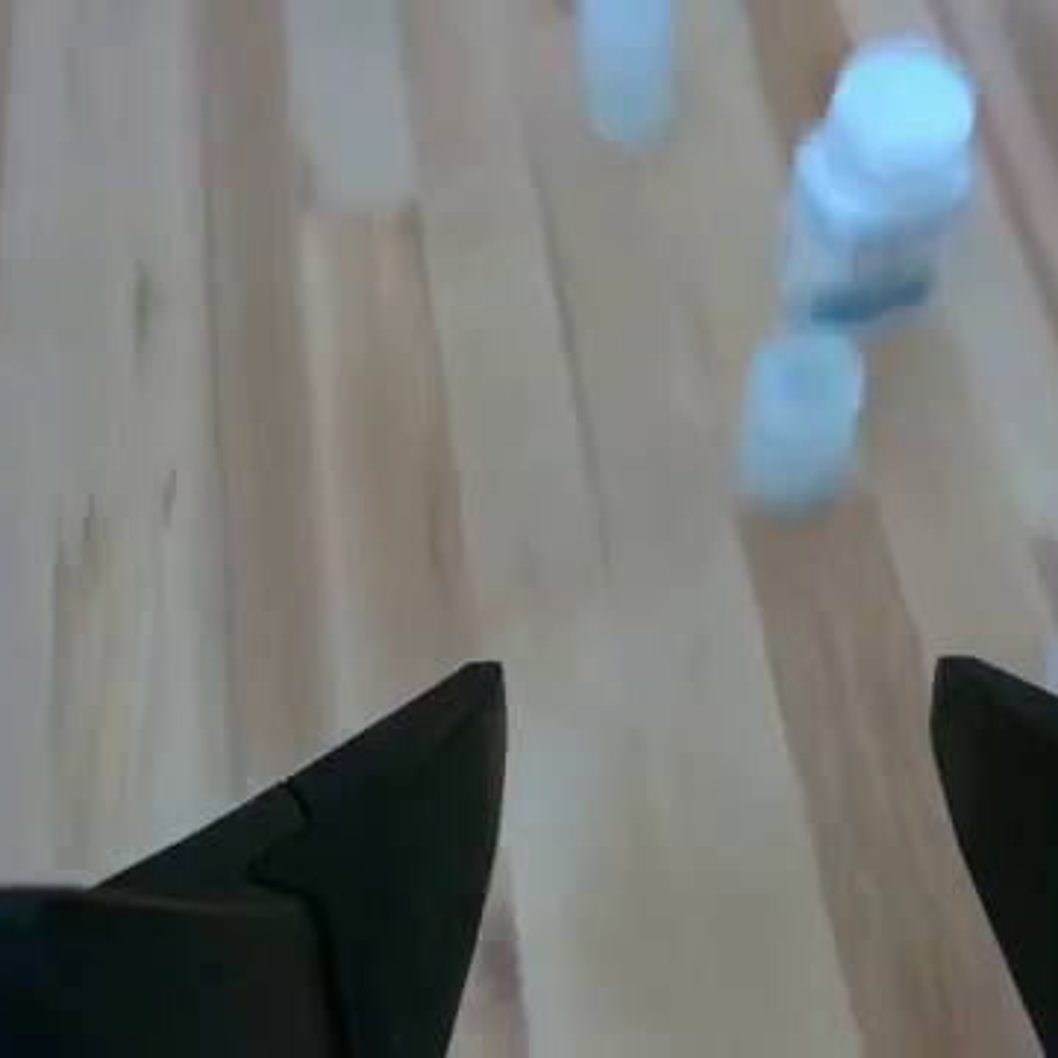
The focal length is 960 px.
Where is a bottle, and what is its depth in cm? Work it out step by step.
Location: (880, 160)
Endpoints: (795, 171), (963, 199)
Apparent size = sqrt((963 - 795)^2 + (199 - 171)^2) = 170 px
Real size: about 4.9 cm
Depth = focal length * real size / apparent size = 960 * 4.9 / 170 = 27.7 cm
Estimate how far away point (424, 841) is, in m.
0.077
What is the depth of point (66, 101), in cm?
37.2
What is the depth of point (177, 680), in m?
0.292
